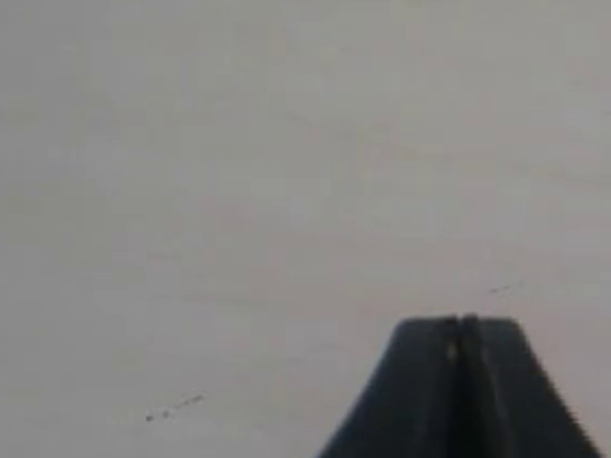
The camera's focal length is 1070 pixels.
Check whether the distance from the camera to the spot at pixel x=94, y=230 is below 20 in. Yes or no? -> yes
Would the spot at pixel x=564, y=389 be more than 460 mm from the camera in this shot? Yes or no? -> no
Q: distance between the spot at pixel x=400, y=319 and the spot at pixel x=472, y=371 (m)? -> 0.269 m
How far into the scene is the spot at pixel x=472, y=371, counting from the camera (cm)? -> 10.2 cm
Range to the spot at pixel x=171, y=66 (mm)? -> 490 mm
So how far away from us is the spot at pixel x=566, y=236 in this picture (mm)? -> 403 mm
